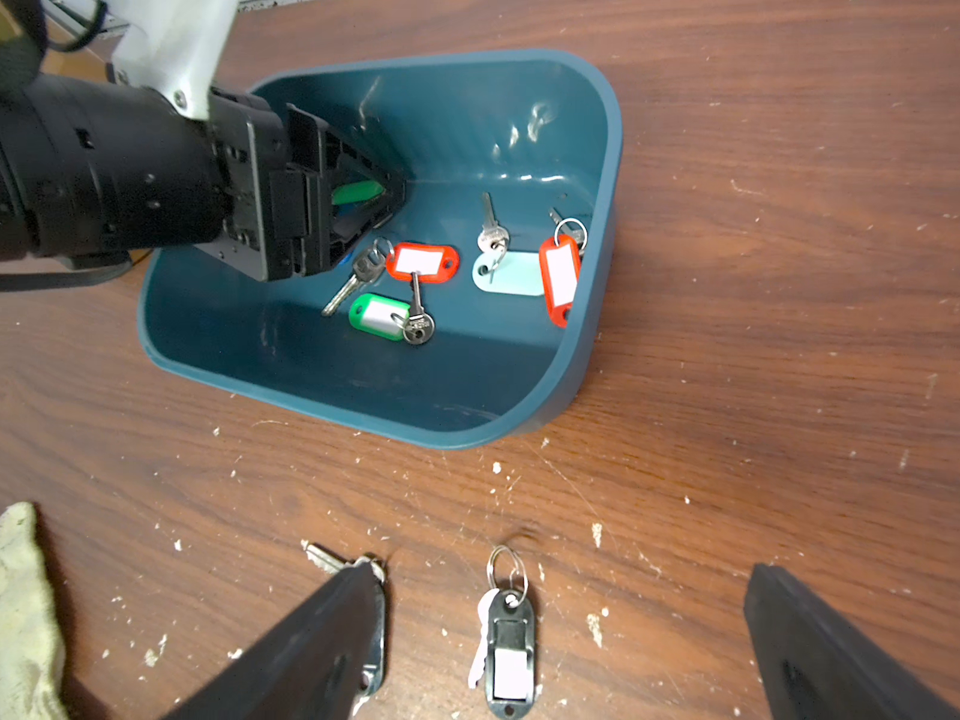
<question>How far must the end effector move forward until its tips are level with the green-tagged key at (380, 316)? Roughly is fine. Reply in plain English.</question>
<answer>Along the gripper's pointing direction, the green-tagged key at (380, 316) lies ahead of the fingertips by 17 cm.</answer>
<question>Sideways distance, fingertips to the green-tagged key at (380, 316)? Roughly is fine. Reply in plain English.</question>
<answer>Measured left/right from the fingertips, the green-tagged key at (380, 316) sits 10 cm left.</answer>
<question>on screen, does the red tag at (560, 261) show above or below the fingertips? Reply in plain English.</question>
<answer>In the camera image, the red tag at (560, 261) is above the fingertips.</answer>
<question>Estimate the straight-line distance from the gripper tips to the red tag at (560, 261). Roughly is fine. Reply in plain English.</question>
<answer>The distance from the fingertips to the red tag at (560, 261) is 16 cm.</answer>
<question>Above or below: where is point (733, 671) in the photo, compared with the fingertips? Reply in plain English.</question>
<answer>In the photo, point (733, 671) is below the fingertips.</answer>
